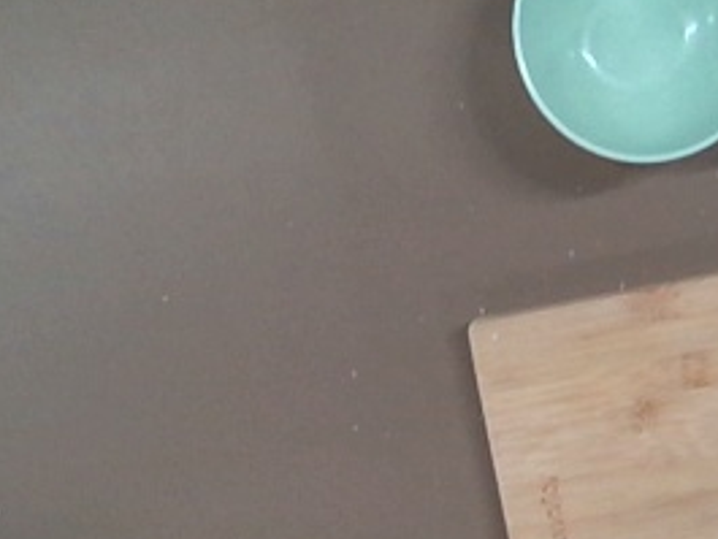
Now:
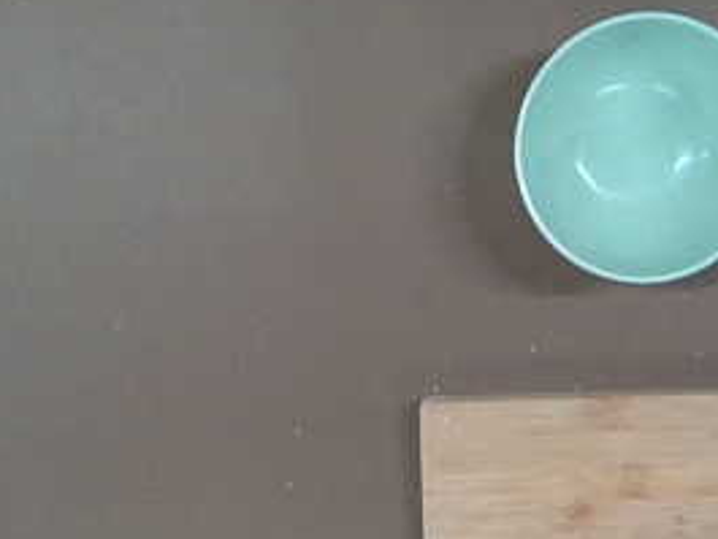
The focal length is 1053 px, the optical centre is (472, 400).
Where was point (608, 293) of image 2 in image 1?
[638, 184]
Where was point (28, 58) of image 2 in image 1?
[38, 52]
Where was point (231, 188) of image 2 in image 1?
[250, 144]
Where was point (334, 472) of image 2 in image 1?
[395, 409]
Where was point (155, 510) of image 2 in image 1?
[230, 473]
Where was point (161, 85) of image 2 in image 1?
[167, 55]
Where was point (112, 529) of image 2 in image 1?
[192, 498]
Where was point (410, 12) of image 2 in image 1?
out of view
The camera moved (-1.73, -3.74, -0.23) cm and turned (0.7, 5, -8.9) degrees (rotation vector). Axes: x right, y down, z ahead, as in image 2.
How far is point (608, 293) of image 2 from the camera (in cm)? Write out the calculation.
In image 1: (638, 184)
Lens distortion: small
Corrected for the turn = (638, 184) rotated by (-0.7, -5, 8.9) degrees = (575, 220)
Parallax in y = 220 - 293 = -73 px
Pixels from centre = 220 - 400 = -180 px
Depth = (focal length · move down - pixels from centre · move ahead) / parallax = (1053 · (-3.74) - (-180) · (-0.23)) / (-73) = (-3938.22 - 41.4) / (-73) = -3979.62 / (-73) = 54.5 cm
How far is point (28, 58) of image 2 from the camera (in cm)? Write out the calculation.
In image 1: (38, 52)
Lens distortion: small
Corrected for the turn = (38, 52) rotated by (-0.7, -5, 8.9) degrees = (-10, -19)
Parallax in y = -19 - 58 = -77 px
Pixels from centre = -19 - 400 = -419 px
Depth = (focal length · move down - pixels from centre · move ahead) / parallax = (1053 · (-3.74) - (-419) · (-0.23)) / (-77) = (-3938.22 - 96.37) / (-77) = -4034.59 / (-77) = 52.4 cm
